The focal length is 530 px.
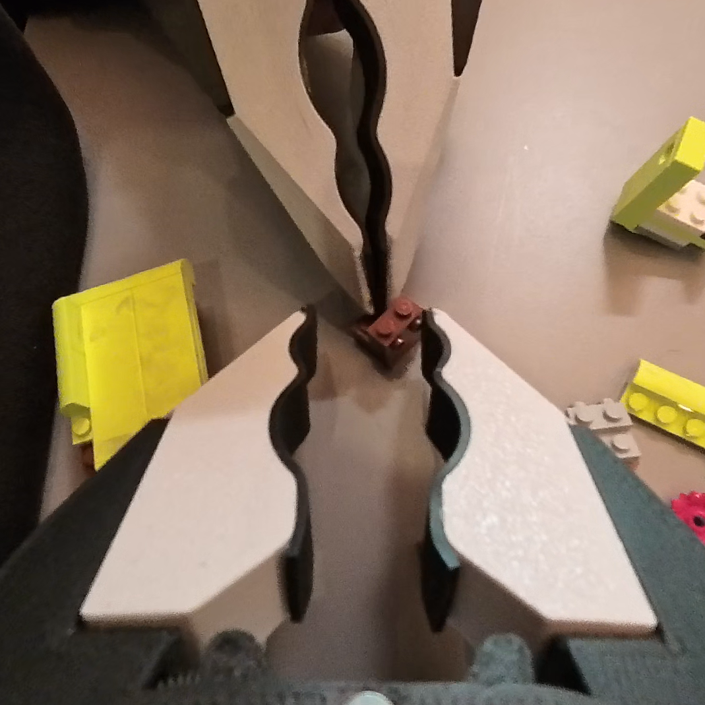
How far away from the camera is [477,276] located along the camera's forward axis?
17.6cm

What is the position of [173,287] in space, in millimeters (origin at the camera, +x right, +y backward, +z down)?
(-51, -156, -19)

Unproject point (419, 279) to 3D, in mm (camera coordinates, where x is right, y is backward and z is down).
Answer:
(23, -179, -24)

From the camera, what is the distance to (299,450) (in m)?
0.16

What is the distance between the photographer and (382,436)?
0.16m

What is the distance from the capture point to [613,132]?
0.19 meters

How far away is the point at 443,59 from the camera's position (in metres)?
0.13

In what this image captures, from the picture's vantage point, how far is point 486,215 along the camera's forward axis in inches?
7.26

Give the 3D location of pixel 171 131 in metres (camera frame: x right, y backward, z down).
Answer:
(-0.072, -0.218, -0.088)

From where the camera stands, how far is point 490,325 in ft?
0.56

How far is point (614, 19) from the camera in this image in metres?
0.21

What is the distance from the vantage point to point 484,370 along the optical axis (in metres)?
0.11
